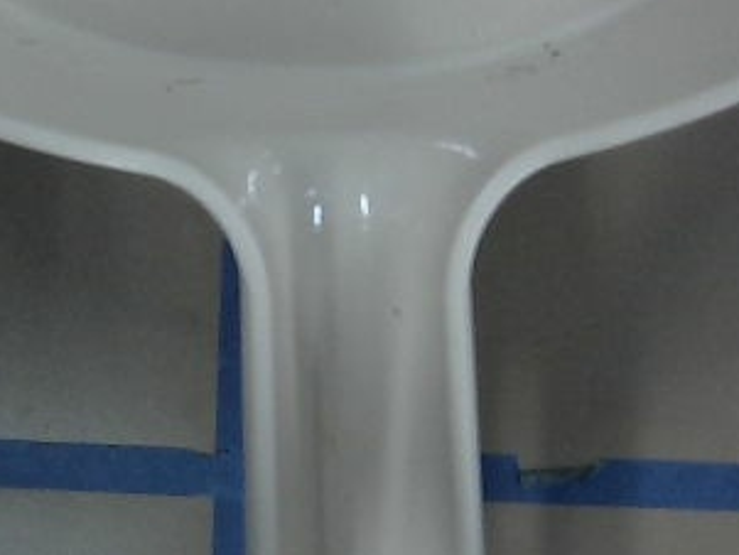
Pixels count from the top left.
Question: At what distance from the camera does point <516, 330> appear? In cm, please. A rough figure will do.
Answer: 22 centimeters

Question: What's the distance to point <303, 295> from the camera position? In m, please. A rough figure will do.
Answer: 0.15 meters

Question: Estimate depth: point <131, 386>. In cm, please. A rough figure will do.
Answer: 22 centimeters

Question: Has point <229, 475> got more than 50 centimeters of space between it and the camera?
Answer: no

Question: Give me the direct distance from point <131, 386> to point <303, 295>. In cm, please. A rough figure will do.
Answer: 8 centimeters

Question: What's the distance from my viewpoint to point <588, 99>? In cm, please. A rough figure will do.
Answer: 17 centimeters

